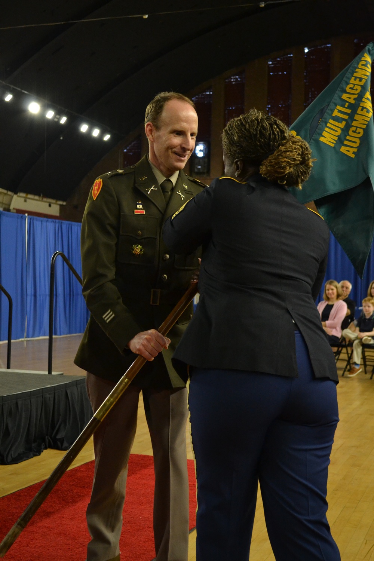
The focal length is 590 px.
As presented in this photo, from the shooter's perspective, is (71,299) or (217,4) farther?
(71,299)

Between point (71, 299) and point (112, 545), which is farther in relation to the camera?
point (71, 299)

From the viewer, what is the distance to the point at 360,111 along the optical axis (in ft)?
7.46

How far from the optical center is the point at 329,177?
7.19 ft

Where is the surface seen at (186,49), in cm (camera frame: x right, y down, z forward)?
(-2, -491, 1251)

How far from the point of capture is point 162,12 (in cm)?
1027

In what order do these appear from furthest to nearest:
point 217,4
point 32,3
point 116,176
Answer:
point 217,4, point 32,3, point 116,176

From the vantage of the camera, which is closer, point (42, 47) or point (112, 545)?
point (112, 545)

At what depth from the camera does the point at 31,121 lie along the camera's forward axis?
11.8 m

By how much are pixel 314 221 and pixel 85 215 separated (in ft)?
2.64

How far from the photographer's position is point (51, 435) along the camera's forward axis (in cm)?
421

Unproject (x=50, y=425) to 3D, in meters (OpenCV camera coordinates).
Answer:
(-0.97, 1.03, 4.20)

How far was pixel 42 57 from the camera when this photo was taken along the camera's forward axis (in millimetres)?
10453

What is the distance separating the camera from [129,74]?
1246 centimetres

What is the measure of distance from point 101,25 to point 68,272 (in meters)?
4.96

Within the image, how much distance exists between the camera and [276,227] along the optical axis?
4.63 feet

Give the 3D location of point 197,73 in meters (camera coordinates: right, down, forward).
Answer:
(0.25, -4.83, 13.75)

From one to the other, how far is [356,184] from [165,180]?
70 cm

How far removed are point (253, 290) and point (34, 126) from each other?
37.6 ft

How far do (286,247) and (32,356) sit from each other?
7.90 metres

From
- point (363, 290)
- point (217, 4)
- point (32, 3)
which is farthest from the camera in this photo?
point (363, 290)

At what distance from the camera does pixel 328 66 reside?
1340 cm

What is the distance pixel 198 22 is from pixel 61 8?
9.87 ft
